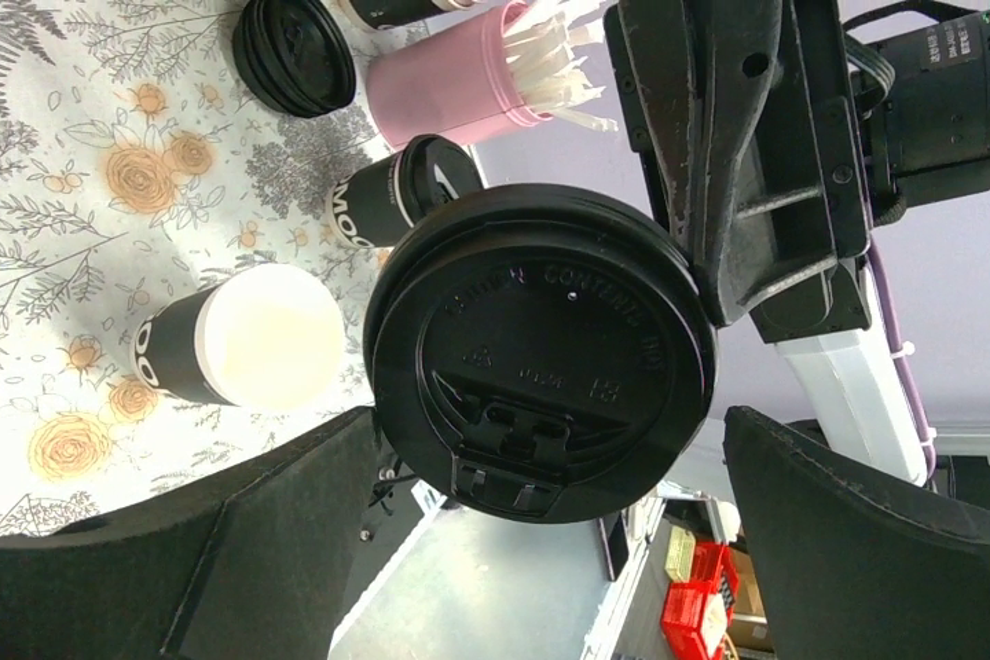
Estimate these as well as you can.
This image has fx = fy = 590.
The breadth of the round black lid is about 8 cm.
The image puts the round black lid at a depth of 13 cm.
